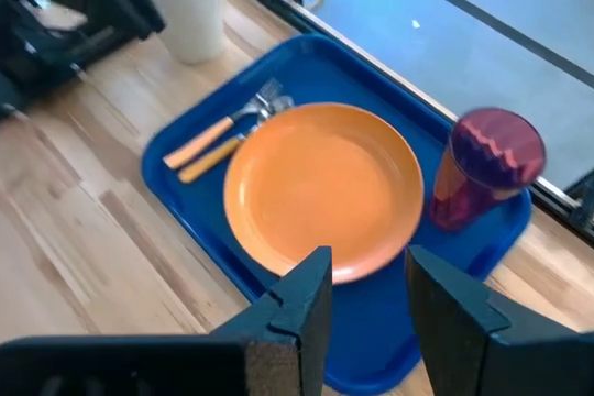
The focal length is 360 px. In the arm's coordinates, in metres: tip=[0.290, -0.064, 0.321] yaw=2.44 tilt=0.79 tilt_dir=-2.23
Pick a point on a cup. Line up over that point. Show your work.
Cup: pixel (492, 164)
Going straight down, the gripper lands at: (360, 334)
Gap right in the image: about 0.121 m
Gap up in the image: about 0.137 m
Image right, in the arm's axes = (cos(yaw), sin(yaw)) = (cos(2.44), sin(2.44)) = (-0.764, 0.645)
Image up, in the arm's axes = (-sin(yaw), cos(yaw)) = (-0.645, -0.764)
Move = gap right * image right + gap up * image up = 0.121 * (-0.764, 0.645) + 0.137 * (-0.645, -0.764) = (-0.181, -0.027) m
Target = tip + move = (0.290, -0.064) + (-0.181, -0.027) = (0.109, -0.091) m
Distance to move = sqrt((-0.181)^2 + (-0.027)^2) = 0.183 m
Lined up before moving (within 0.02 m)? 0.183 >= 0.02, so no
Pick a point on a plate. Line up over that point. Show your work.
Plate: pixel (323, 180)
Going straight down, the gripper lands at: (360, 334)
Gap right in the image: about -0.047 m
Gap up in the image: about 0.195 m
Image right, in the arm's axes = (cos(yaw), sin(yaw)) = (cos(2.44), sin(2.44)) = (-0.764, 0.645)
Image up, in the arm's axes = (-sin(yaw), cos(yaw)) = (-0.645, -0.764)
Move = gap right * image right + gap up * image up = -0.047 * (-0.764, 0.645) + 0.195 * (-0.645, -0.764) = (-0.090, -0.179) m
Target = tip + move = (0.290, -0.064) + (-0.090, -0.179) = (0.200, -0.243) m
Distance to move = sqrt((-0.090)^2 + (-0.179)^2) = 0.200 m
Lined up before moving (within 0.02 m)? 0.200 >= 0.02, so no
